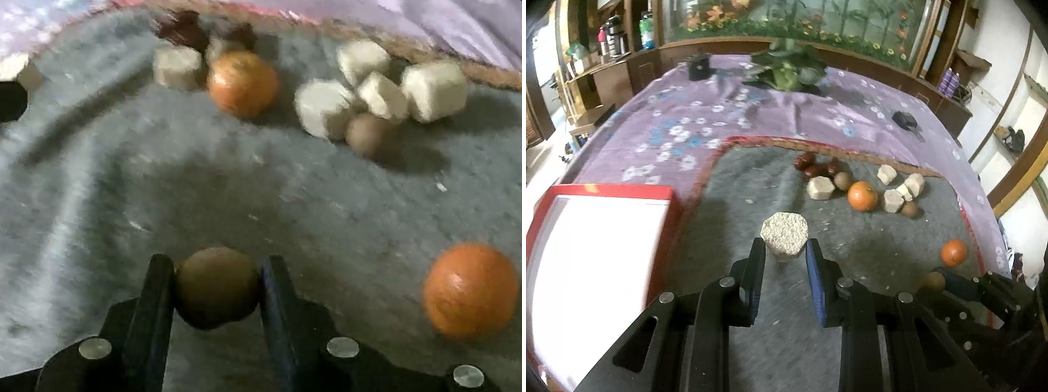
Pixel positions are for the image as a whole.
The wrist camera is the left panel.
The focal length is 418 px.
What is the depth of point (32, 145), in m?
0.225
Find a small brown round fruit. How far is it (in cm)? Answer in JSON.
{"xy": [218, 294], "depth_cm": 10.2}
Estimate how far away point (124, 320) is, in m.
0.085
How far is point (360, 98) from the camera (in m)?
0.190
